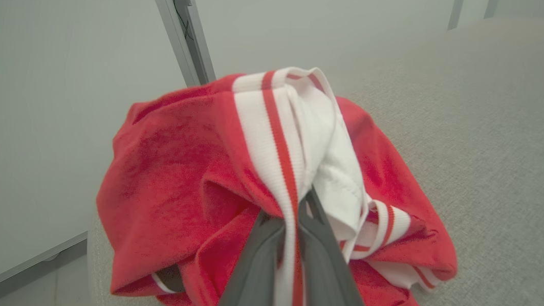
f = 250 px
Prompt: Pick the farther one: point <196, 72> or the bright red fabric jersey located at <165, 165>.
Response: point <196, 72>

Prompt: In terms of depth, which comes first from the camera: point <173, 272> or point <106, 153>?
Response: point <173, 272>

Prompt: Estimate how far from the lens point <82, 143> is.
Response: 0.527 meters

Prompt: I'm trying to figure out if point <339, 23> or point <480, 272> is closer to the camera. Which?
Response: point <480, 272>

Prompt: From the bright red fabric jersey located at <165, 165>, how far is point <442, 95>?
Response: 0.274 meters

Prompt: Depth reading at point <442, 95>?
Response: 0.253 meters

Prompt: What's the as-the-crow-flies distance from point <480, 272> to point <339, 23>?
Response: 0.734 meters

